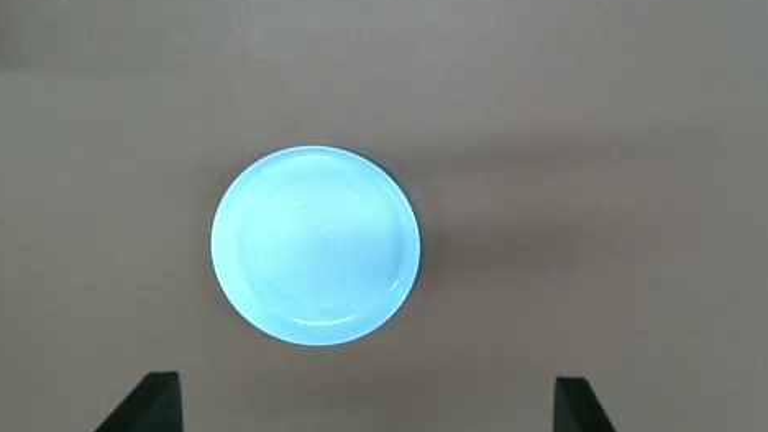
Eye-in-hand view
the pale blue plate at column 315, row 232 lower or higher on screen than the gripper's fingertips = higher
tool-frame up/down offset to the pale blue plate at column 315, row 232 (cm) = down by 5.2
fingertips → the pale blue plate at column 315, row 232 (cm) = 42.2
